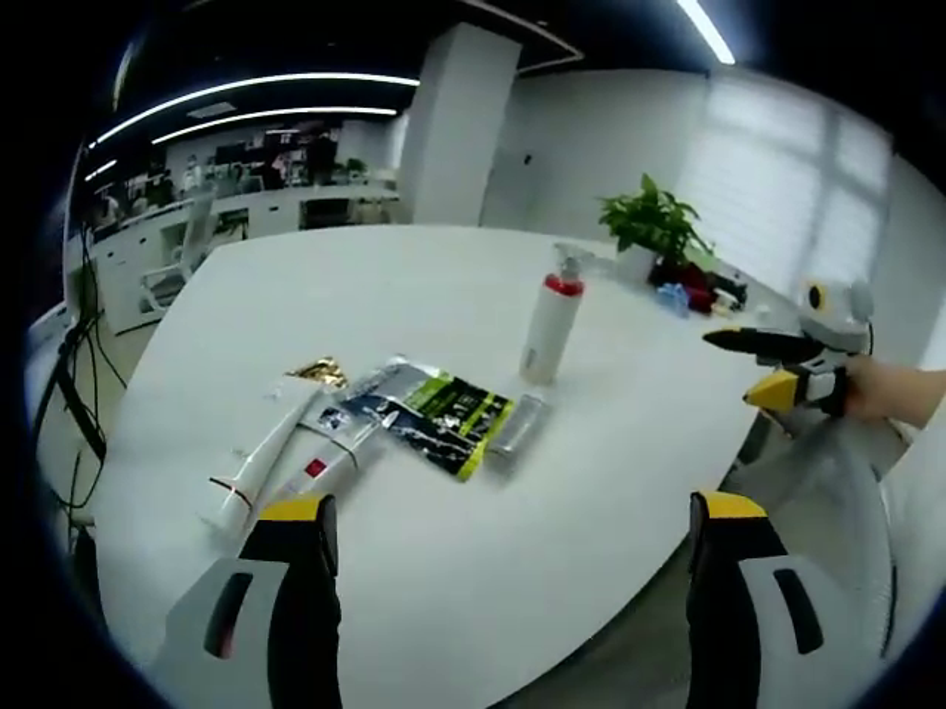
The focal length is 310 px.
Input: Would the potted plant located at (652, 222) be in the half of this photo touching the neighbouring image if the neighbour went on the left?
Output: No
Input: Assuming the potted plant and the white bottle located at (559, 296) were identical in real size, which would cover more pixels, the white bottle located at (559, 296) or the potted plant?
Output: The white bottle
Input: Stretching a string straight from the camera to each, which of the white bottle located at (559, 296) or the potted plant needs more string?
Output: The potted plant
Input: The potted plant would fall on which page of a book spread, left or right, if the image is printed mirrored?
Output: Left
